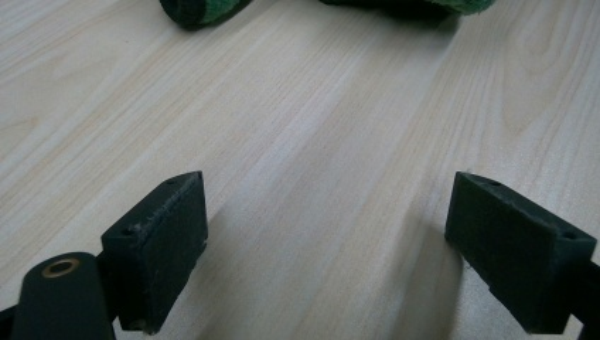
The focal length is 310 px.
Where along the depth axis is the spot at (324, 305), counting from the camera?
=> 9.4 cm
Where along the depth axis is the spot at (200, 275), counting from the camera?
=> 9.8 cm
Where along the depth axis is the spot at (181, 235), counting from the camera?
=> 7.4 cm
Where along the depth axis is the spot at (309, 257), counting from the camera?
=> 10.0 cm
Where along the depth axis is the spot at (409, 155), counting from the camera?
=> 11.9 cm
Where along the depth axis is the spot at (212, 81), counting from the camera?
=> 13.5 cm
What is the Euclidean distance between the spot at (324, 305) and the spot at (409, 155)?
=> 6.4 cm
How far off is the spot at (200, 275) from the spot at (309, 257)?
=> 3.5 cm
